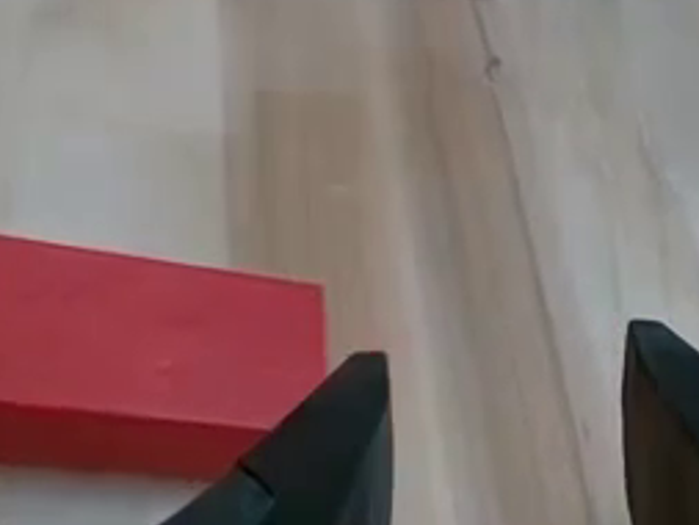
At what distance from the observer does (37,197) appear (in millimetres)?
183

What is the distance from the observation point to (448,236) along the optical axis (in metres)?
0.22

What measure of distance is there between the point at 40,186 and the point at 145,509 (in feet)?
0.23

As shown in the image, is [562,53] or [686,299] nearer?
[686,299]

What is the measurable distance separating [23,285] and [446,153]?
11.8 centimetres

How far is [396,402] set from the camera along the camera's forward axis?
190 mm

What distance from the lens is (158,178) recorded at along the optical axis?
0.20m

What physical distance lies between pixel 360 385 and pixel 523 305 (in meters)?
0.13

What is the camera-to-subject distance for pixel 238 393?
0.15 meters

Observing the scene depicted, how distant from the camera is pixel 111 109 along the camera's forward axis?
19.9cm

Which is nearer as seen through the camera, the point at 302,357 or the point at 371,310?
the point at 302,357

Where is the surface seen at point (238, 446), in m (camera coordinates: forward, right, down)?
(0.153, -0.018, 0.031)

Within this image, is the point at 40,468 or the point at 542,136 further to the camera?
the point at 542,136

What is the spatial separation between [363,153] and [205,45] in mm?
46

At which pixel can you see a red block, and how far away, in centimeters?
(128, 355), 14.4 centimeters

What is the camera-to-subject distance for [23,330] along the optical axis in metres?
0.14

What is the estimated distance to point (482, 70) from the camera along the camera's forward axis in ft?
0.81

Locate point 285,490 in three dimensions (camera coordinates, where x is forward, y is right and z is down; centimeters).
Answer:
(7.3, -0.5, 1.8)
